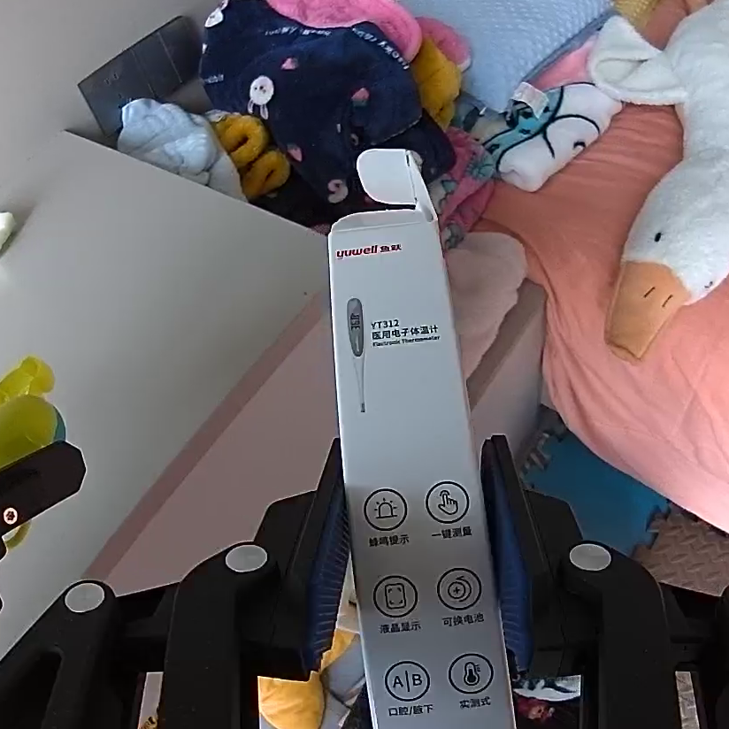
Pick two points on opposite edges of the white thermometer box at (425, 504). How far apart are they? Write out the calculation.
Real size ~ 2.5 cm
Endpoints: (349, 514), (482, 497)
Size in the image = sqrt((482 - 349)**2 + (514 - 497)**2) = 134 px
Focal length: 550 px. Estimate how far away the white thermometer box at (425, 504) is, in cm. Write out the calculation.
Distance = focal length * real size / size in the image = 550 * 2.5 / 134 = 10.3 cm
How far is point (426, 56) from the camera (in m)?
0.571
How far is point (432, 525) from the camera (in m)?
0.098
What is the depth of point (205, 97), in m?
0.674
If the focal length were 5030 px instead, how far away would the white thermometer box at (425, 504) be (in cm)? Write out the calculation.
Distance = focal length * real size / size in the image = 5030 * 2.5 / 134 = 93.8 cm
